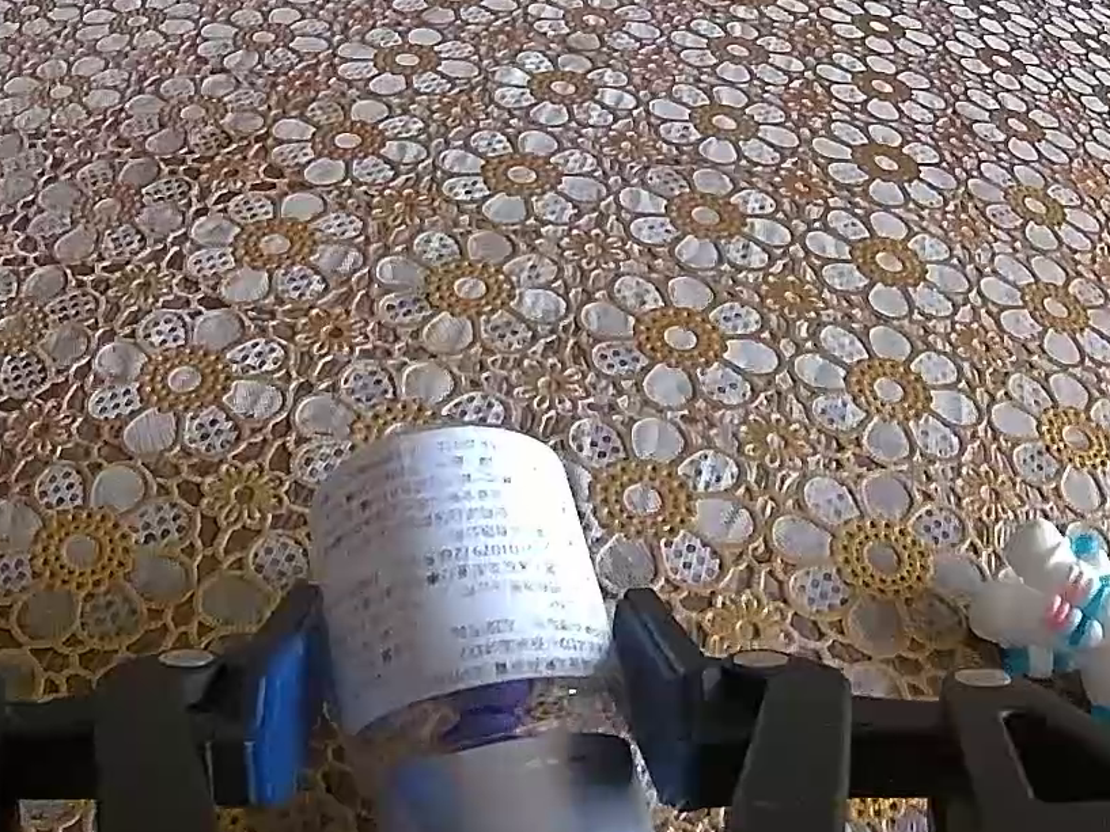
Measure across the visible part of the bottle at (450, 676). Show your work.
True span ≈ 3.5 cm
Opposite edges: (334, 702), (609, 641)
Span in pixels = √((609 - 334)² + (702 - 641)²) = 282 px
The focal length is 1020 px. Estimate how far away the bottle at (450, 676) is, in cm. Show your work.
Distance from the camera = focal length × true span / span in pixels = 1020 × 3.5 / 282 = 12.7 cm
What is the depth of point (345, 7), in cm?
32.0
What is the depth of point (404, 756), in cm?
11.6
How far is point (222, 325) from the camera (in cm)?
21.9
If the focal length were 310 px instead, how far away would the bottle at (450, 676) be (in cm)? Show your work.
Distance from the camera = focal length × true span / span in pixels = 310 × 3.5 / 282 = 3.8 cm
